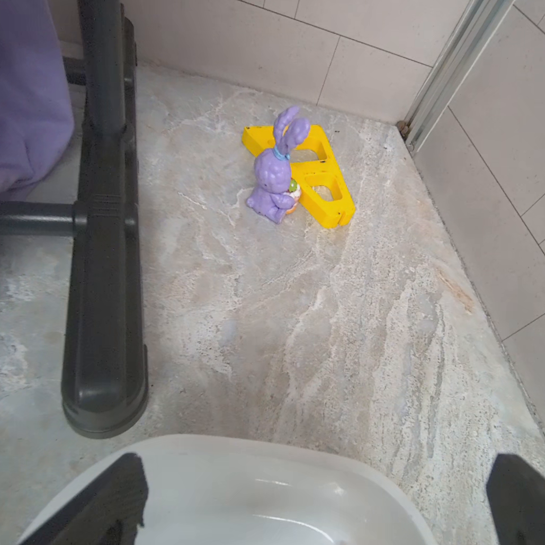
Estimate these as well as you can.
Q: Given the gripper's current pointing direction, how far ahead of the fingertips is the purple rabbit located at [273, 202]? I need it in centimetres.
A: The purple rabbit located at [273, 202] is 23.9 cm ahead.
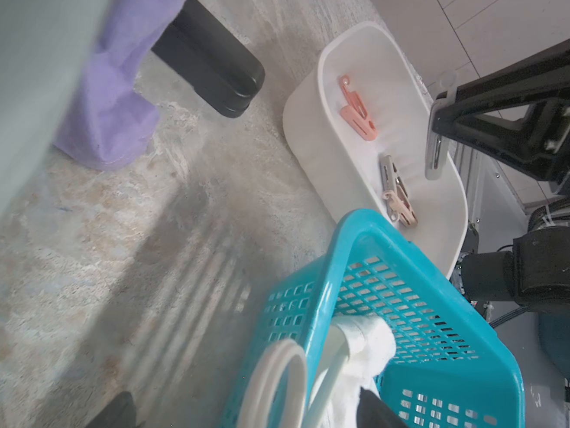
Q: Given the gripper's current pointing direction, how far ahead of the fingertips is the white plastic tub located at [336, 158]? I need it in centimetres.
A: The white plastic tub located at [336, 158] is 19.5 cm ahead.
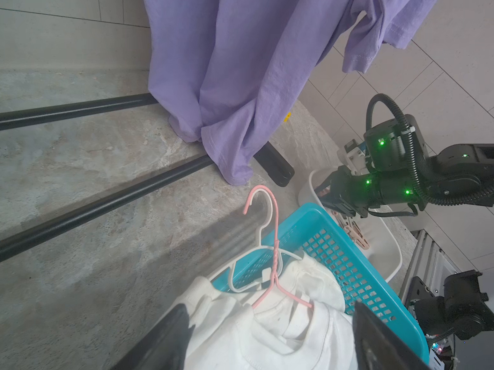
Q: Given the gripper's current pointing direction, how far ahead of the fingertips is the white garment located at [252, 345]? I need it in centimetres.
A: The white garment located at [252, 345] is 4.9 cm ahead.
